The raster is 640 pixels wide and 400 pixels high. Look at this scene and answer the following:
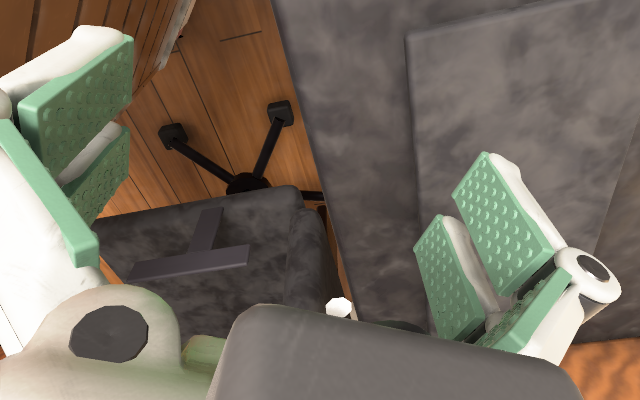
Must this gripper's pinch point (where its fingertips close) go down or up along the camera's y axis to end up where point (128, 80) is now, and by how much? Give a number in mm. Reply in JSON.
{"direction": "up", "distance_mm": 22}

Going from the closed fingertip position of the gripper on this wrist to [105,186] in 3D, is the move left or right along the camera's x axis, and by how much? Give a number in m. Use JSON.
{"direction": "left", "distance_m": 0.059}

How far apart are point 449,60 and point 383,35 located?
0.206ft

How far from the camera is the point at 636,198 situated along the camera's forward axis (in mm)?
469

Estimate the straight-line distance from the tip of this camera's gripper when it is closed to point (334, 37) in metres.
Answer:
0.253

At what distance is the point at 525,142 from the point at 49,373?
0.437 m

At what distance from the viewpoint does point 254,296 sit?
1.015m

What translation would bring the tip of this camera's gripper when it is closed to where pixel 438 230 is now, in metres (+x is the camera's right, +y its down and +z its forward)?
(0.051, 0.024, 0.011)

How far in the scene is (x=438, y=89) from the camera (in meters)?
0.362

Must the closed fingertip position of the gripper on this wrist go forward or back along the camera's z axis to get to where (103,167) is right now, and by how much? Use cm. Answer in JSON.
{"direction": "back", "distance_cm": 2.2}

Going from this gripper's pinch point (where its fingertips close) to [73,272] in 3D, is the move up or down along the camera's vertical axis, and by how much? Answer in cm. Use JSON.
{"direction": "down", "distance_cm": 2.3}

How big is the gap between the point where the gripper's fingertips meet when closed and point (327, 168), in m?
0.307

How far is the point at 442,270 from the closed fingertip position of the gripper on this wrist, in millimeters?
62

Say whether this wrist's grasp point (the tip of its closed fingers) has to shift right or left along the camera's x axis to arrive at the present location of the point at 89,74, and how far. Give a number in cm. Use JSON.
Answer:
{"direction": "left", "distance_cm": 4.6}

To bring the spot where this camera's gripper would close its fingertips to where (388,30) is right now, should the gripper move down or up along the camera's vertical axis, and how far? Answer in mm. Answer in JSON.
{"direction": "up", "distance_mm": 138}

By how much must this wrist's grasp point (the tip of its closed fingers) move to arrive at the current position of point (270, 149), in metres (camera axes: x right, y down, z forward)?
(-0.147, -0.144, 1.075)

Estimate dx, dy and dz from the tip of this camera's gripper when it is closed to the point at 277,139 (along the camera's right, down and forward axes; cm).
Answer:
(-12.4, -17.3, 106.3)

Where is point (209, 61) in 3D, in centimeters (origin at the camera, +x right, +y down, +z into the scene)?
(-31.4, -39.3, 110.5)

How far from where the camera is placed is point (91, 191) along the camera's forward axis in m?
0.109

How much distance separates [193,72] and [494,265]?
116.2 centimetres
